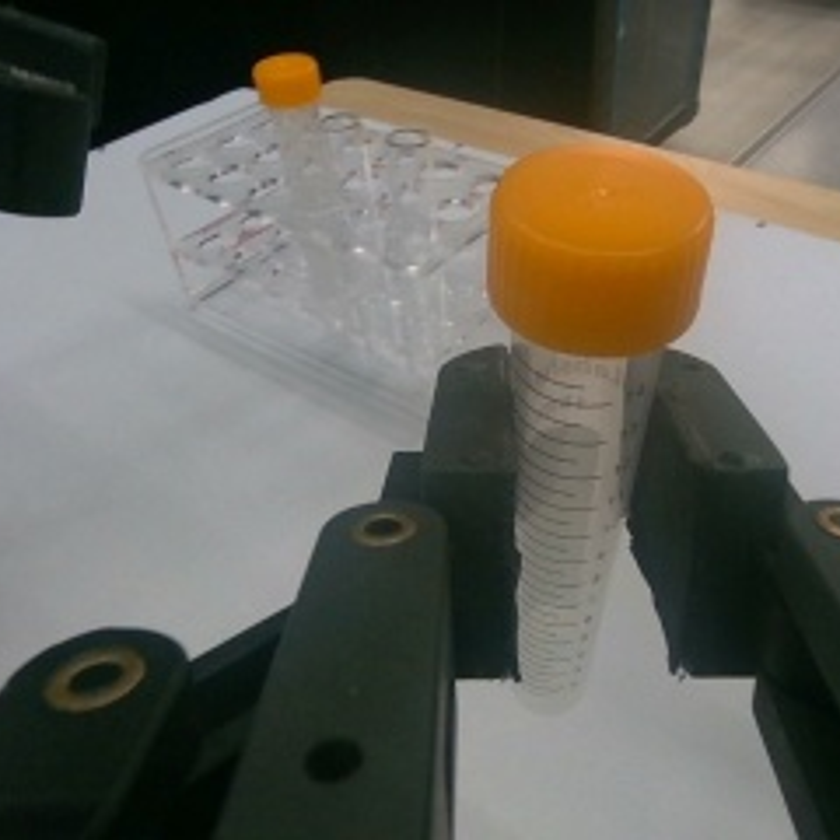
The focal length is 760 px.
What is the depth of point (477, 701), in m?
0.22
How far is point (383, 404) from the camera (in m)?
0.31
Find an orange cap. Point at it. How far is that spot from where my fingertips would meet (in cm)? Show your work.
Where the fingertips would meet: pixel (577, 464), depth: about 11.2 cm
Orange cap: pixel (603, 211), depth: about 6.5 cm
Forward = object depth - fingertip depth = 6.5 - 11.2 = -4.7 cm
Right of the fingertips: about -0.1 cm
Down from the fingertips: about -2.4 cm
Total distance = sqrt(forward^2 + right^2 + down^2) = sqrt((-4.7)^2 + (-0.1)^2 + (-2.4)^2) = 5.3 cm
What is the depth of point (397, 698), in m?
0.05
